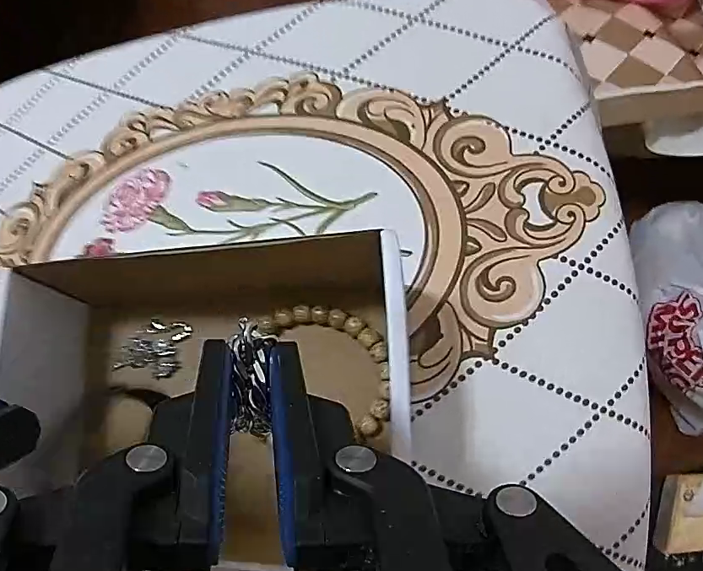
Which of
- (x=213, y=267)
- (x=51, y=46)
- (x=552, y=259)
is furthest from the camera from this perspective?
(x=51, y=46)

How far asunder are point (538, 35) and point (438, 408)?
0.220m

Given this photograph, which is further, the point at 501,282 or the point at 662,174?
the point at 662,174

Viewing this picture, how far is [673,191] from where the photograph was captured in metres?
0.640

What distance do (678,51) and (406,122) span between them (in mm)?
470

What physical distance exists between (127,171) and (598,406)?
0.967ft

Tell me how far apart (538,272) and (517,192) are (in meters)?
0.042

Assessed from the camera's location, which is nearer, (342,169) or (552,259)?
(552,259)

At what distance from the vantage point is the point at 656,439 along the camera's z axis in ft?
1.935

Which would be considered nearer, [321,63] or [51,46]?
[321,63]

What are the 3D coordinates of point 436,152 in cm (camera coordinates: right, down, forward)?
(4.6, -6.9, 26.7)

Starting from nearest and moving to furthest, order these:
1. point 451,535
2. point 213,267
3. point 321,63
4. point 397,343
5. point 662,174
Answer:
point 451,535 → point 397,343 → point 213,267 → point 321,63 → point 662,174

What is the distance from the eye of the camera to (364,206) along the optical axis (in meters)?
0.265

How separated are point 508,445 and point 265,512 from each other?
11.2 centimetres

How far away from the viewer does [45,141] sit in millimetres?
317

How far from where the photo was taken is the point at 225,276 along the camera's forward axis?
0.726 feet

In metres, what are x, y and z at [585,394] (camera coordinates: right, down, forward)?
(0.110, 0.052, 0.223)

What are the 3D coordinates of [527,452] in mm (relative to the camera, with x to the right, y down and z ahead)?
(82, 76, 220)

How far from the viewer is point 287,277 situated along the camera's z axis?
22.3 centimetres

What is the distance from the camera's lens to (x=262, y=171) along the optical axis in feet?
0.917

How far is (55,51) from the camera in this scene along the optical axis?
98.5 centimetres

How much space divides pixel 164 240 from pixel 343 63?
149mm

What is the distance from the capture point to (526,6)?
283 mm
